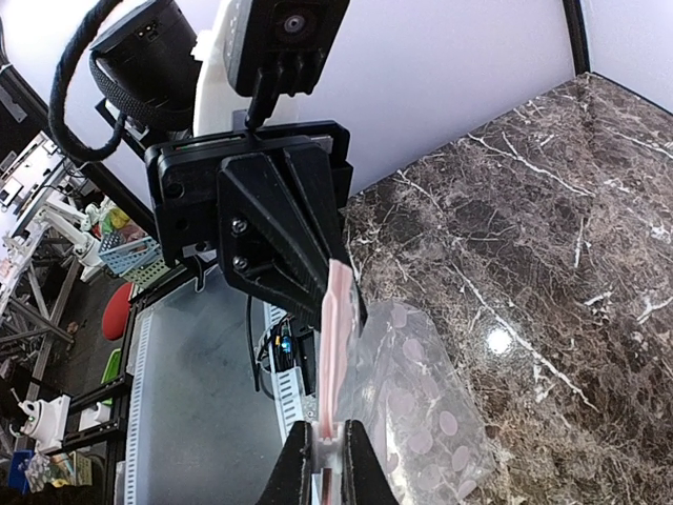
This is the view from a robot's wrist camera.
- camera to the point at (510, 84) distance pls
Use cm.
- Estimated at 63.1 centimeters.
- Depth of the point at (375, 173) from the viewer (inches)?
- 27.9 inches, roughly.
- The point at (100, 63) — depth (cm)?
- The point at (100, 63) sits about 15.5 centimeters away.
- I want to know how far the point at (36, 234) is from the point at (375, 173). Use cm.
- Looks like 360.8 centimeters.
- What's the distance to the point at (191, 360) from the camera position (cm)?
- It's about 62.9 centimeters away.
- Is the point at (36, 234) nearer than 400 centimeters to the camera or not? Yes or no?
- Yes.
